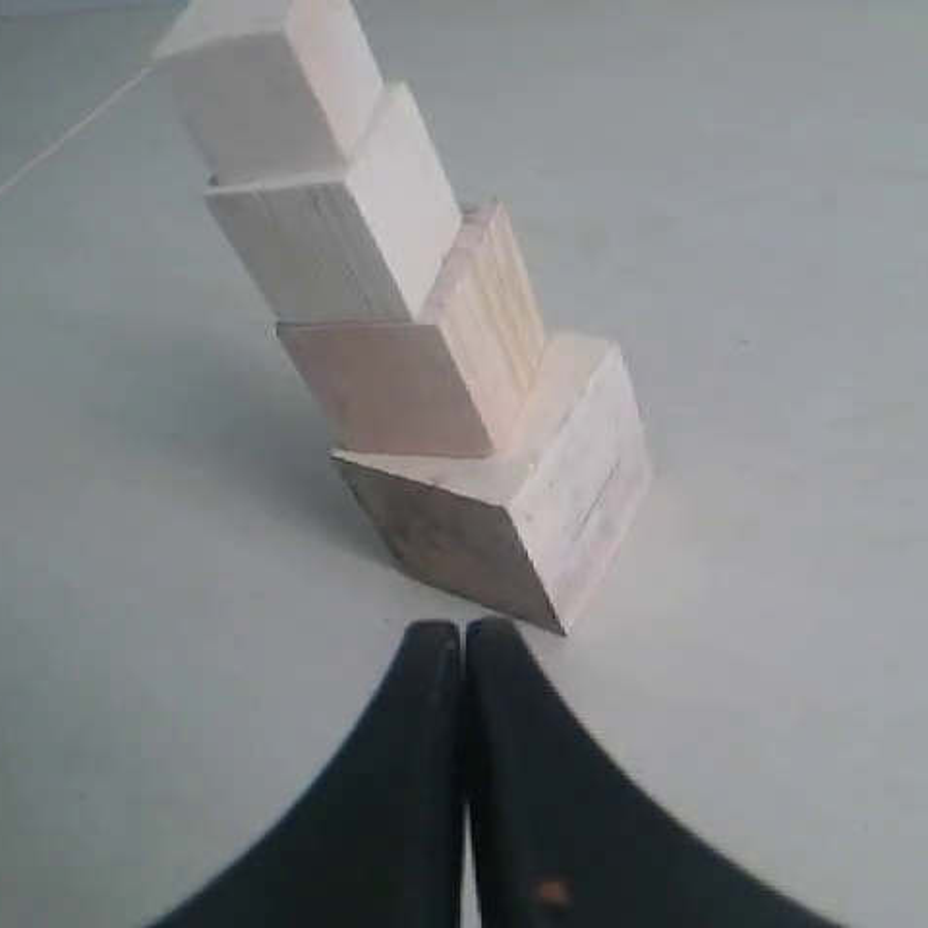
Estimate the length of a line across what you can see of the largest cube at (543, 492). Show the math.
Actual size ≈ 10.7 cm
Edges: (404, 566), (644, 439)
Apparent size = √((644 − 404)² + (566 − 439)²) = 272 px
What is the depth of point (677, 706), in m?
0.317
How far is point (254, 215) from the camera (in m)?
0.264
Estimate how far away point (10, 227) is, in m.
0.793
